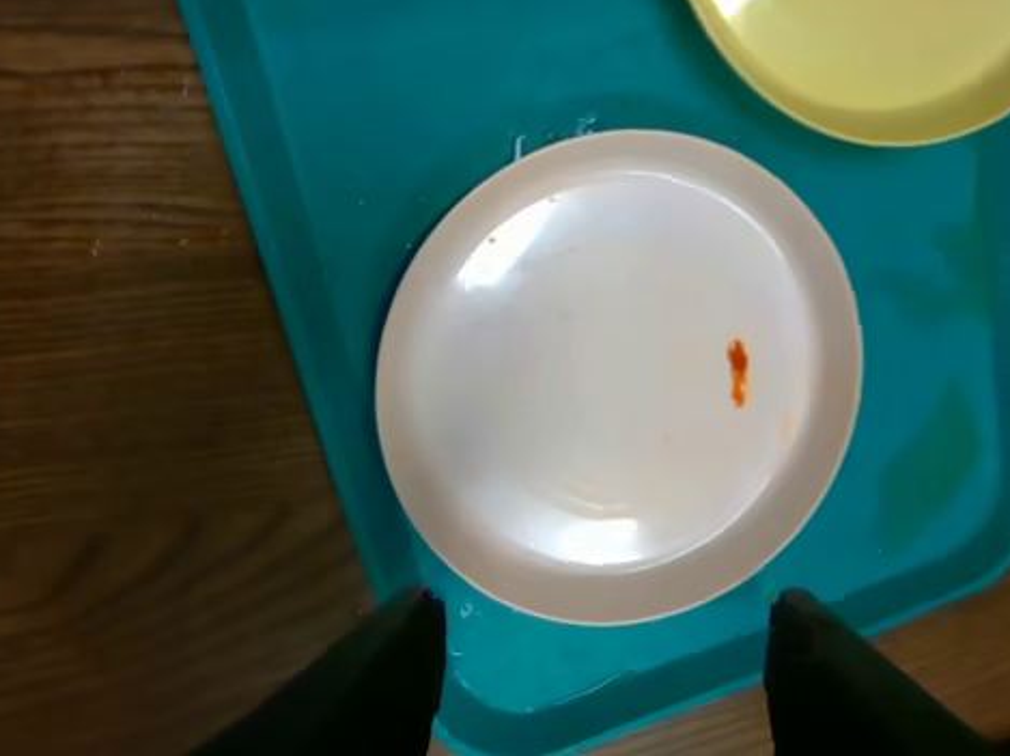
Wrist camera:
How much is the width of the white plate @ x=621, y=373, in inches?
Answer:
7.4 inches, roughly.
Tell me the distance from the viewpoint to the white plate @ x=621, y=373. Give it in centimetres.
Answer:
27.1 centimetres, roughly.
